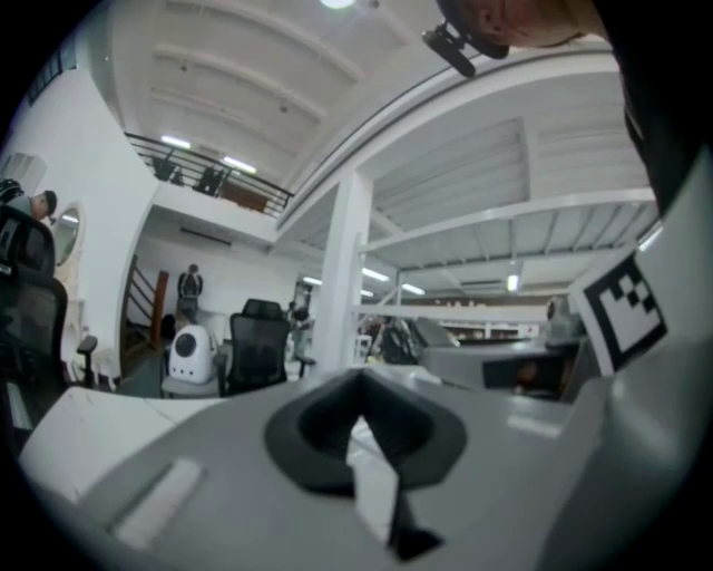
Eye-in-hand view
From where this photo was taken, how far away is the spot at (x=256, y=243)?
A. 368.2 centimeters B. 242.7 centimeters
A
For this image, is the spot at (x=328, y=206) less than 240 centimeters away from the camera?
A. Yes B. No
A
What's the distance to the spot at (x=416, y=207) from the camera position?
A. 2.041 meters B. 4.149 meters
A
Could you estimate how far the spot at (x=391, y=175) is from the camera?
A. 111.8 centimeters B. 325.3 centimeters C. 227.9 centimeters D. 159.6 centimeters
D
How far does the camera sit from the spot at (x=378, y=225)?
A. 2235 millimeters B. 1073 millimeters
A
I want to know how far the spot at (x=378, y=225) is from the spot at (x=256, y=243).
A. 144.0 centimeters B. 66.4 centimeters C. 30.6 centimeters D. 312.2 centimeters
D
